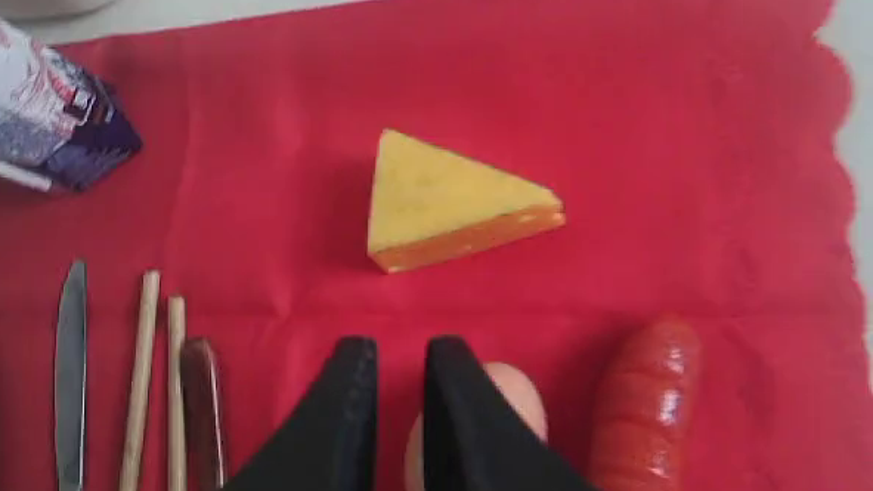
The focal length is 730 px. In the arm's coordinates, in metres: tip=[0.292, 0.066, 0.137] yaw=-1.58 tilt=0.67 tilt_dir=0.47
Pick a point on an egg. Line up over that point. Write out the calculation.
Egg: pixel (528, 395)
Going straight down, the gripper lands at: (539, 376)
Offset right in the picture ≈ 0.000 m
Offset up in the picture ≈ -0.005 m
Picture right, in the arm's axes = (cos(yaw), sin(yaw)) = (cos(-1.58), sin(-1.58)) = (-0.009, -1.000)
Picture up, in the arm's axes = (-sin(yaw), cos(yaw)) = (1.000, -0.009)
Move = offset right × picture right + offset up × picture up = 0.000 × (-0.009, -1.000) + (-0.005) × (1.000, -0.009) = (-0.005, 0.000) m
Target = tip + move = (0.292, 0.066) + (-0.005, 0.000) = (0.287, 0.066) m
Length of the move = √((-0.005)² + 0.000²) = 0.005 m
Lined up before the move (within 0.02 m)? 0.005 < 0.02, so yes
